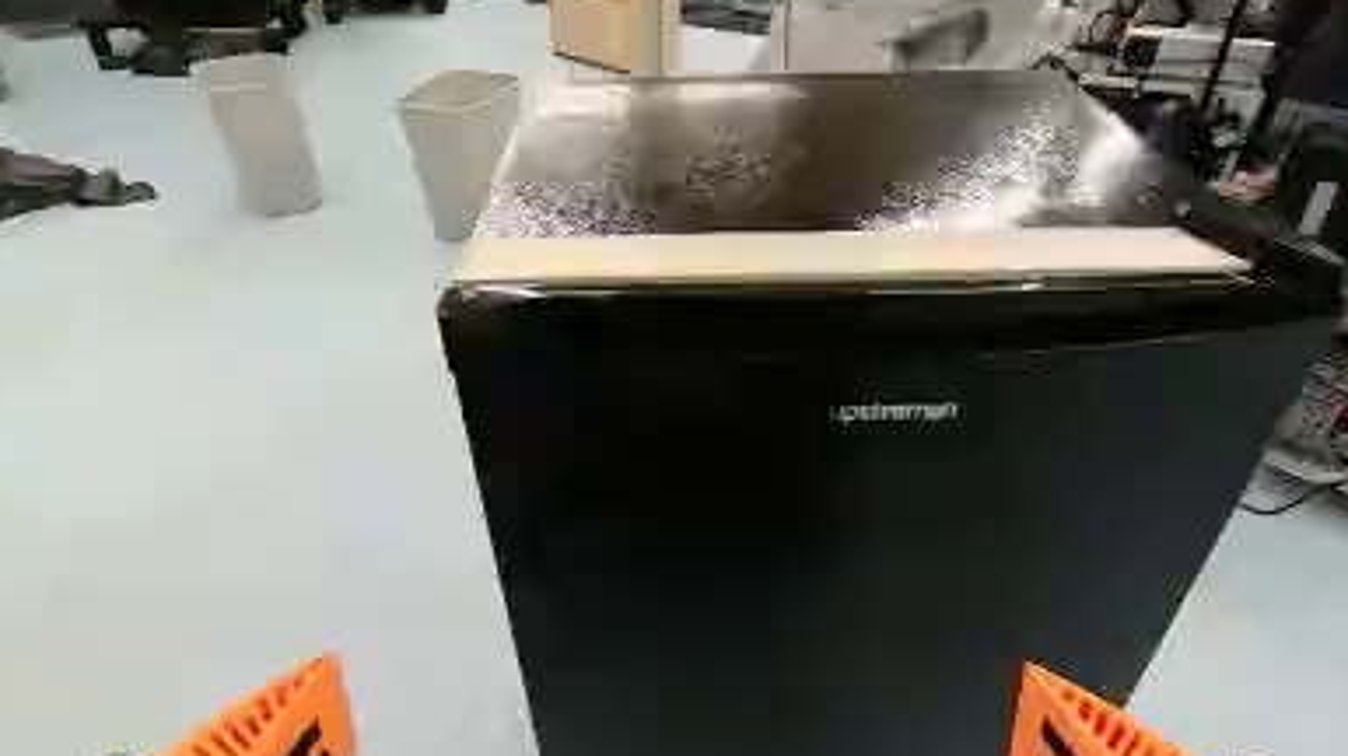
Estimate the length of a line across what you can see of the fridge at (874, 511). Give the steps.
Actual size ≈ 45.8 cm
Edge pixels: (487, 523), (1236, 500)
Apparent size = √((1236 − 487)² + (523 − 500)²) = 749 px
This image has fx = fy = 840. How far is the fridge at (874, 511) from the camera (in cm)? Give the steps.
Depth = focal length × actual size / apparent size = 840 × 45.8 / 749 = 51.4 cm
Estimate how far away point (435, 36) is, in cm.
434.4
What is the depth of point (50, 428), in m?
1.737
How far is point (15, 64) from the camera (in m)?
4.117
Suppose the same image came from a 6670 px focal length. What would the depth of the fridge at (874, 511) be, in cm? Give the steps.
Depth = focal length × actual size / apparent size = 6670 × 45.8 / 749 = 407.9 cm
